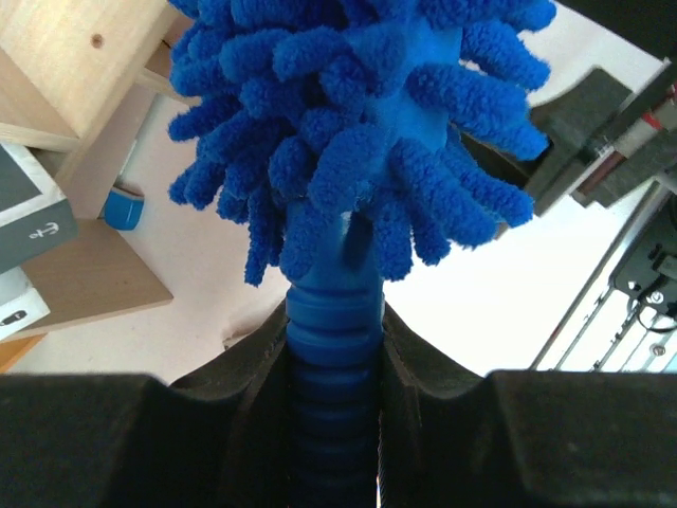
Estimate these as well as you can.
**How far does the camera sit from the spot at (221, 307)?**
around 0.513 m

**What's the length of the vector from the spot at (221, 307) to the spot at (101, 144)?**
around 0.271 m

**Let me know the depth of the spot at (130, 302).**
around 0.469 m

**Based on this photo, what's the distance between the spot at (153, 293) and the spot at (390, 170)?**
around 0.488 m

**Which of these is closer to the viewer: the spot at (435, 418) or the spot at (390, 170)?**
the spot at (435, 418)

